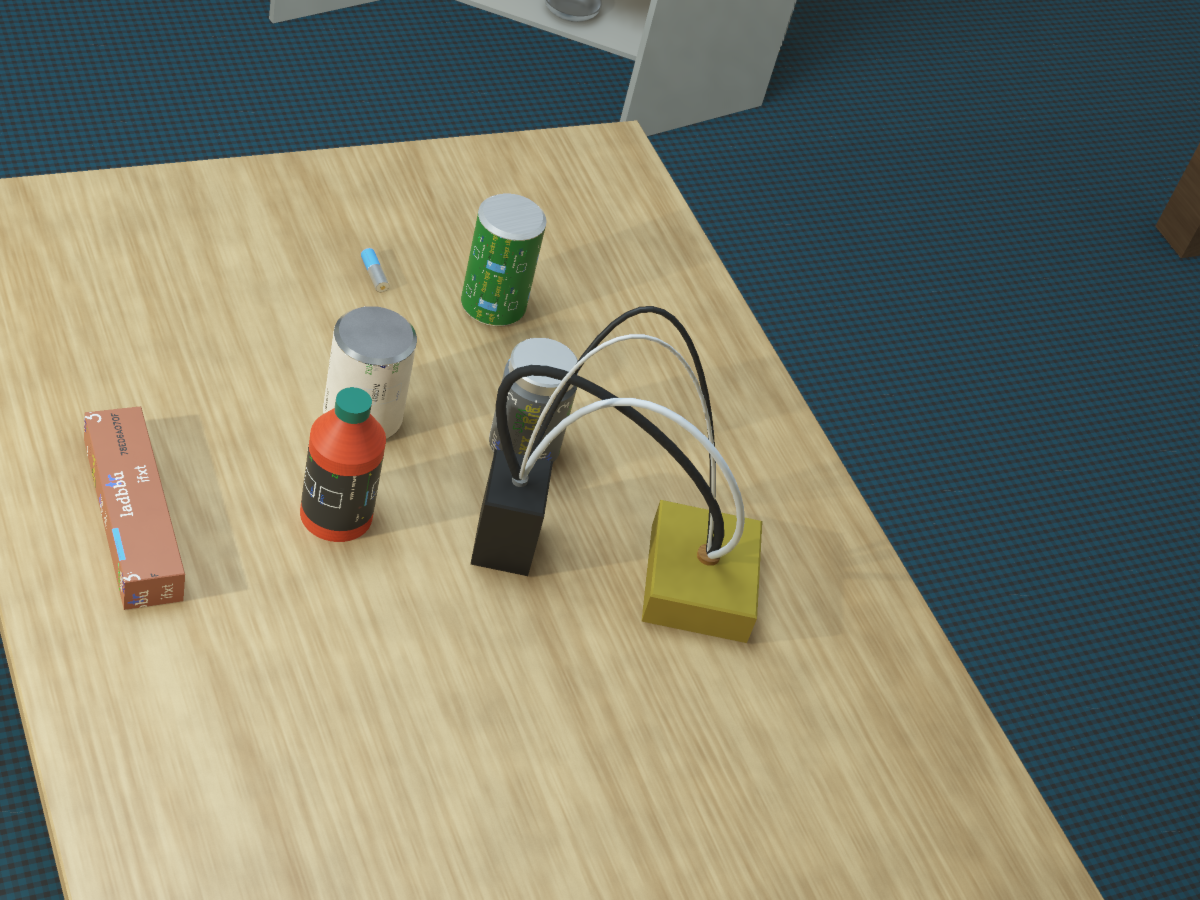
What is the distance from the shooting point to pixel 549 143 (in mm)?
2140

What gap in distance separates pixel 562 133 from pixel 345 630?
0.741 metres

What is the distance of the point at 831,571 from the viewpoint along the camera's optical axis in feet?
5.886

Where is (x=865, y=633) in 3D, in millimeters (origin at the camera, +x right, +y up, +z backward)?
(239, -165, -1751)

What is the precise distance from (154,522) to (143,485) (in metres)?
0.042

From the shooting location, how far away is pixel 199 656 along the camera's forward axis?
1.592 metres

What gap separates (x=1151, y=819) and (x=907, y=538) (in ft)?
1.687

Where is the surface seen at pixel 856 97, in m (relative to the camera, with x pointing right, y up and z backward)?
(0.459, 0.631, -3.487)

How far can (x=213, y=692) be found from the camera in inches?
61.87

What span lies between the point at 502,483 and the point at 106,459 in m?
0.339

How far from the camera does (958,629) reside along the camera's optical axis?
8.779 ft

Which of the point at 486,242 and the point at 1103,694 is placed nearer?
the point at 486,242

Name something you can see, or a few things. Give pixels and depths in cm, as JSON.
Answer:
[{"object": "can", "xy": [503, 259], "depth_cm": 185.7}]

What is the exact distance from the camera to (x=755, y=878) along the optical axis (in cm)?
155.4

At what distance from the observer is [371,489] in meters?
1.671

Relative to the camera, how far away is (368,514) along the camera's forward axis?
169.7 centimetres

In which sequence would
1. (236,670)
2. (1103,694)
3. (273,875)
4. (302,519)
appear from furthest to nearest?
(1103,694) → (302,519) → (236,670) → (273,875)

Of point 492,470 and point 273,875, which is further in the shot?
point 492,470
